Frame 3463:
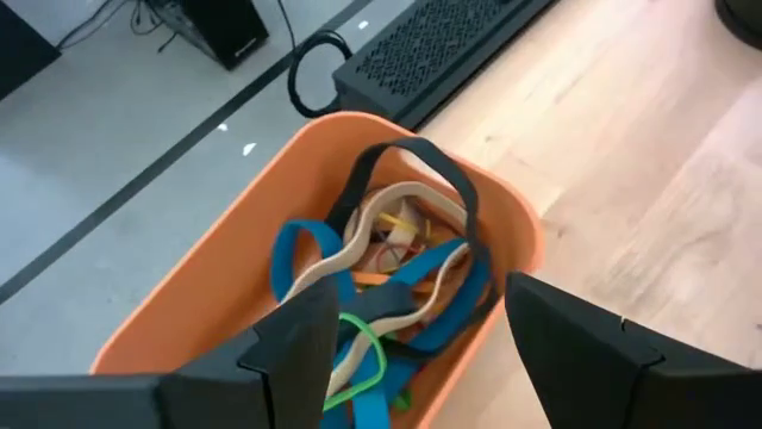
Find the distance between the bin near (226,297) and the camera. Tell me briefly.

9.1 inches, roughly.

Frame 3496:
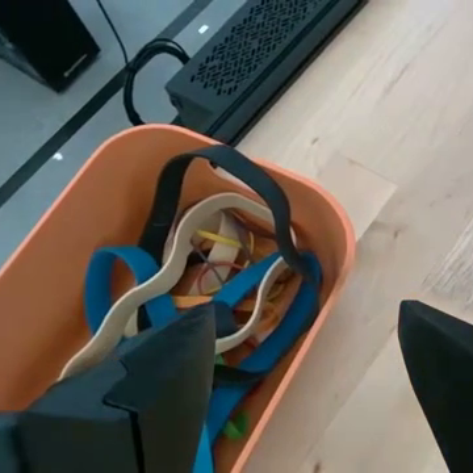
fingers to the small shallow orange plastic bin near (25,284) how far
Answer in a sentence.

Distance is 6.7 inches.

